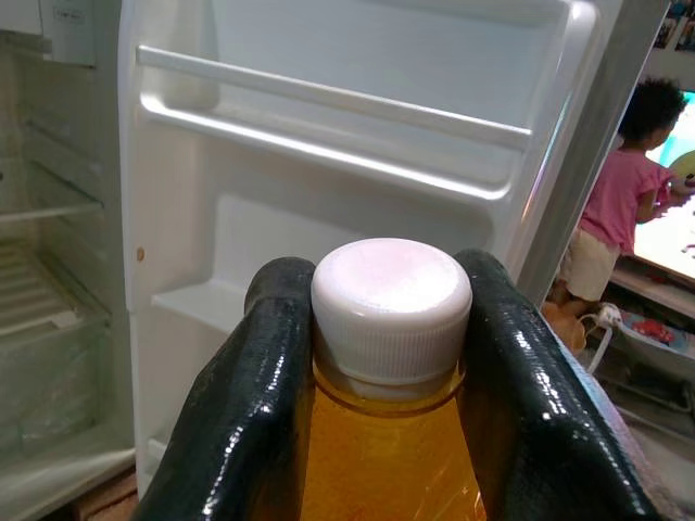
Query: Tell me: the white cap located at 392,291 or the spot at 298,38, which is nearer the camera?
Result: white cap located at 392,291
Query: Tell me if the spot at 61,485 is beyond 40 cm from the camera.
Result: Yes.
